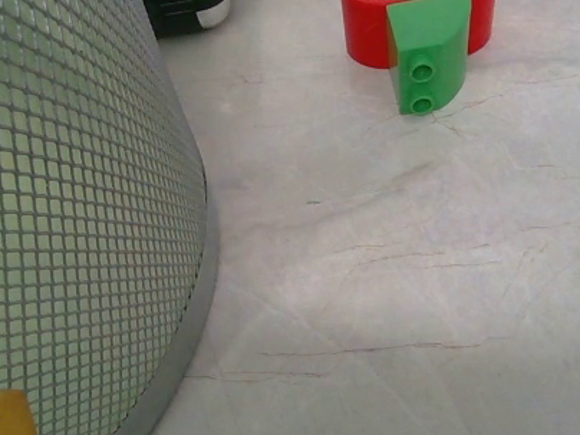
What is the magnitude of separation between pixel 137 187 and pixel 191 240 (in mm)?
40

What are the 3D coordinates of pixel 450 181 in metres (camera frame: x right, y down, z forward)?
(0.057, -0.013, 0.198)

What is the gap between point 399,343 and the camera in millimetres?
166

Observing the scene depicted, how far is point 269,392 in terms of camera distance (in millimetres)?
164

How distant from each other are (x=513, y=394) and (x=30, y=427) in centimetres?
11.9

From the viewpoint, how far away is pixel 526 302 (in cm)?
16.6

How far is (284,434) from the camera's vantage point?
0.156 metres

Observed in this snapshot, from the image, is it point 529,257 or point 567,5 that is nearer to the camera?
point 529,257

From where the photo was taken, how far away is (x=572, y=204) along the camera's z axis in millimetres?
183

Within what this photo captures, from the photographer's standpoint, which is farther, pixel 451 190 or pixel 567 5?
pixel 567 5

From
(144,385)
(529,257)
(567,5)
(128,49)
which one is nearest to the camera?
(128,49)

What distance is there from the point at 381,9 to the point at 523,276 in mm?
116

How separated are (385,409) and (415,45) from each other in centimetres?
12.5

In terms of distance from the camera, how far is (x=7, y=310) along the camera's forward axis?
103 mm

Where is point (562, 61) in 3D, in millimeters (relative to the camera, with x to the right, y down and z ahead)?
(110, -63, 223)

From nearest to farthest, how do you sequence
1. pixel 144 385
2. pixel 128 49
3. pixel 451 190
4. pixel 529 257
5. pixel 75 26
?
1. pixel 75 26
2. pixel 128 49
3. pixel 144 385
4. pixel 529 257
5. pixel 451 190

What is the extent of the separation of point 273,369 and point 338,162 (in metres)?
0.082

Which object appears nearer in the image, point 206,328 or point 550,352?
point 550,352

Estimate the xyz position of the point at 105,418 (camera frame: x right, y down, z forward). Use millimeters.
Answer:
(-46, 50, 141)

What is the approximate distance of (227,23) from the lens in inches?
10.99

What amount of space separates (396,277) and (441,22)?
97 millimetres

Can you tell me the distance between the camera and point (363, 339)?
168 mm

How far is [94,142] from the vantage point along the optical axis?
115mm
